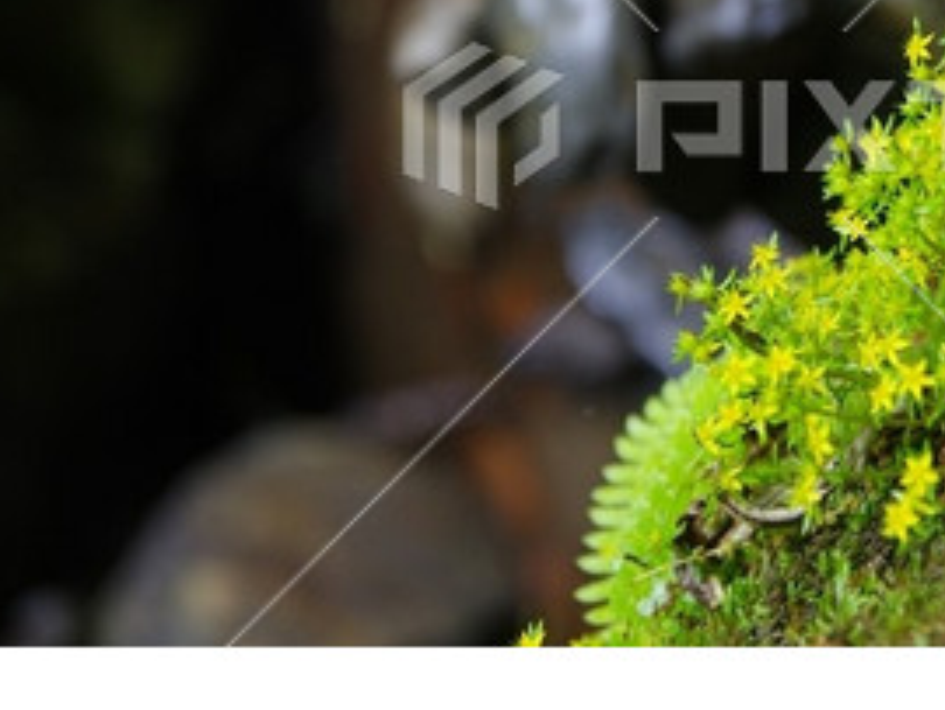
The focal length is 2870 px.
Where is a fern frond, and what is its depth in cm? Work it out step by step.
Pixel: (645, 508)
Endpoints: (603, 641), (691, 372)
Size in pixels = √((691 - 603)² + (641 - 372)²) = 283 px
Real size ≈ 7.5 cm
Depth = focal length × real size / size in pixels = 2870 × 7.5 / 283 = 76.1 cm
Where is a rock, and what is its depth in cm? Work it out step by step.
Pixel: (288, 526)
Endpoints: (124, 561), (495, 543)
Size in pixels = √((495 - 124)² + (561 - 543)²) = 371 px
Real size ≈ 18.4 cm
Depth = focal length × real size / size in pixels = 2870 × 18.4 / 371 = 142.3 cm
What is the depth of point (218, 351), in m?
1.610
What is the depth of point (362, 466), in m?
1.489
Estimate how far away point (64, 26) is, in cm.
154.7
